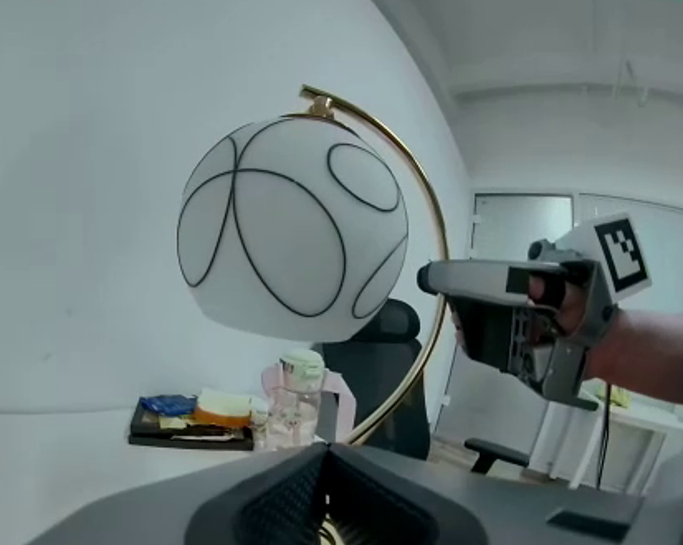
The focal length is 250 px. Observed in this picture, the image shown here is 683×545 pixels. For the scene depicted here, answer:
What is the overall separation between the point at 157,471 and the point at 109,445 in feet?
0.333

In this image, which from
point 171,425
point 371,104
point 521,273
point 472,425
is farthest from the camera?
point 472,425

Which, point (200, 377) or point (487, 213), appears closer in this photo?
point (200, 377)

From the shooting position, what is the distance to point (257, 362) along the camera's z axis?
59.1 cm

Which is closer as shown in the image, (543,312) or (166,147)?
(543,312)

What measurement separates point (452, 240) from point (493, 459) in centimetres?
151.9

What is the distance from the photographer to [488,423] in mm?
1859

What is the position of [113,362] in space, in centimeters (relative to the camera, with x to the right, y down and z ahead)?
(-41.8, 14.8, 33.1)

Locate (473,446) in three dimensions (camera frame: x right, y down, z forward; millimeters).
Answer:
(510, 625, 733)

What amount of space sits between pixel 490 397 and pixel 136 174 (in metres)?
2.656

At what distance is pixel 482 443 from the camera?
0.737 m

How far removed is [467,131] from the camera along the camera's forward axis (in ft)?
7.710

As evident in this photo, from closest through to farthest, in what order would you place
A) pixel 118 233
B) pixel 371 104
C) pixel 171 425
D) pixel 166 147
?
1. pixel 171 425
2. pixel 118 233
3. pixel 166 147
4. pixel 371 104

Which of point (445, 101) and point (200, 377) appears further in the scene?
point (445, 101)

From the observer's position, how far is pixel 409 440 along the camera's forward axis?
0.787 meters

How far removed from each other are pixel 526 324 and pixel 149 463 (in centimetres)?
49.0

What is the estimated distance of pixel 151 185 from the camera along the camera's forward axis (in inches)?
15.53

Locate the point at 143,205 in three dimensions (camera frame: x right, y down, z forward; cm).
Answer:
(-35.9, -13.8, 38.5)

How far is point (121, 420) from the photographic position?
0.975ft

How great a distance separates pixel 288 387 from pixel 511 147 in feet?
9.208

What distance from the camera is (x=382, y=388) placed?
82.1 centimetres

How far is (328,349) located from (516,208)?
228.7 centimetres

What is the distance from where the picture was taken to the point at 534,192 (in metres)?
1.947
